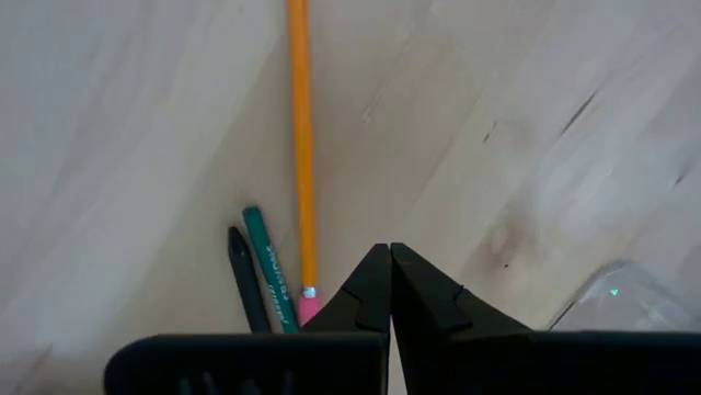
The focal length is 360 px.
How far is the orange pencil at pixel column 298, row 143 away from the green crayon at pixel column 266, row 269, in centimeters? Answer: 6.3 centimeters.
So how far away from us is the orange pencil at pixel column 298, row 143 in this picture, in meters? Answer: 0.160 meters.
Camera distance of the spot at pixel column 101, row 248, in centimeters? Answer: 15.9 centimeters.
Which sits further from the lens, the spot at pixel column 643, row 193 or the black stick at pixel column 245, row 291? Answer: The spot at pixel column 643, row 193.
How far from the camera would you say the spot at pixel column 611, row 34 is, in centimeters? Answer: 17.7 centimeters.
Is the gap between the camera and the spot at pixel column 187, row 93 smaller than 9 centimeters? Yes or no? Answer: No.
